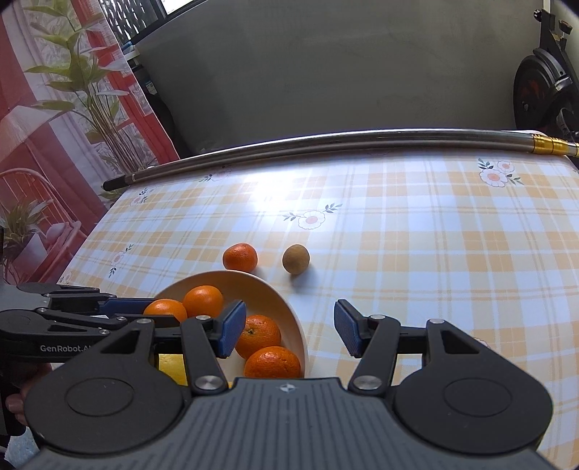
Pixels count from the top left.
Along the camera's depth axis, the small brown round fruit near <296, 256> relative to the tangerine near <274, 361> is farther.
Vertical direction of the tangerine from the small brown round fruit near <296, 256> in the frame: down
